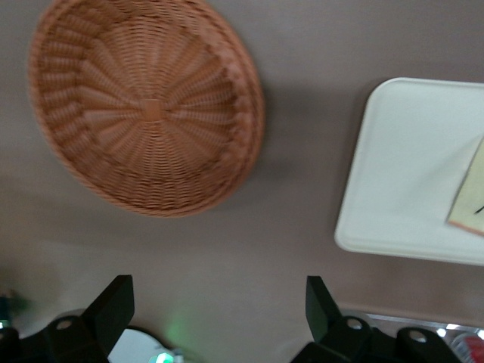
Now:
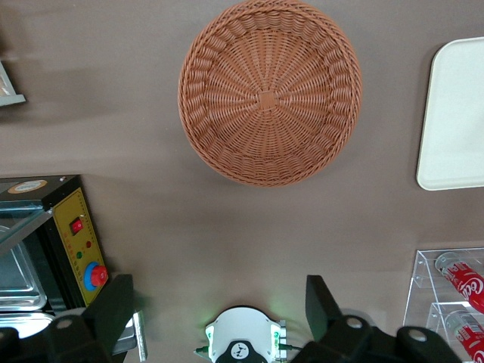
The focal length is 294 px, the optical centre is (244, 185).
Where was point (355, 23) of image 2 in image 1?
[274, 29]
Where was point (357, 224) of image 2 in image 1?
[263, 269]
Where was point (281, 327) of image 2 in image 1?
[176, 355]
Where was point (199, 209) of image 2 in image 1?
[81, 220]
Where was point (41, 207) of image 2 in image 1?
out of view
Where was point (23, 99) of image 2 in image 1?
out of view
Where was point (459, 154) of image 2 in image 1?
[390, 215]
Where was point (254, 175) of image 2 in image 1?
[132, 199]
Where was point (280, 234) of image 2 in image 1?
[175, 263]
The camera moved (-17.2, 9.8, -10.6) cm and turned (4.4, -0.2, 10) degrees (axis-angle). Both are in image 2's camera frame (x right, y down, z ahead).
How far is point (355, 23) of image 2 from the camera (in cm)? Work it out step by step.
Same point in image 1: (274, 29)
Lens distortion: small
With the camera's turn undone = (274, 29) rotated by (-4.4, 0.2, -10) degrees = (249, 54)
Shift in x = 249 - 355 = -106 px
Pixels from centre = 249 - 244 = 5 px
Depth = (focal length × move right - pixels from centre × move ahead) / shift = (294 × (-17.2) - 5 × (-10.6)) / (-106) = (-5056.8 - (-53)) / (-106) = -5003.8 / (-106) = 47.2 cm
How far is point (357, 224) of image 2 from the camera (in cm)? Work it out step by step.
Same point in image 1: (263, 269)
Lens distortion: small
With the camera's turn undone = (263, 269) rotated by (-4.4, 0.2, -10) degrees = (281, 289)
Shift in x = 281 - 357 = -76 px
Pixels from centre = 281 - 244 = 37 px
Depth = (focal length × move right - pixels from centre × move ahead) / shift = (294 × (-17.2) - 37 × (-10.6)) / (-76) = (-5056.8 - (-392.2)) / (-76) = -4664.6 / (-76) = 61.4 cm
